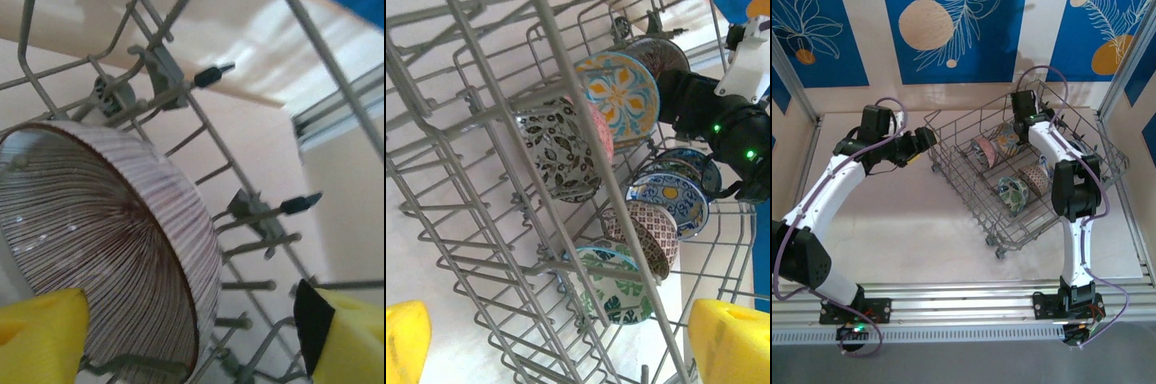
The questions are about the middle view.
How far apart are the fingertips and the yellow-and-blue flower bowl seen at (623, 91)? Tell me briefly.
Around 35.4 cm to the yellow-and-blue flower bowl seen at (623, 91).

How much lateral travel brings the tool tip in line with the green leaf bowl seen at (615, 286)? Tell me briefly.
Around 7.8 cm right.

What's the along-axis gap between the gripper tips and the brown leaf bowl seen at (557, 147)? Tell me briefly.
28.0 cm along the approach axis.

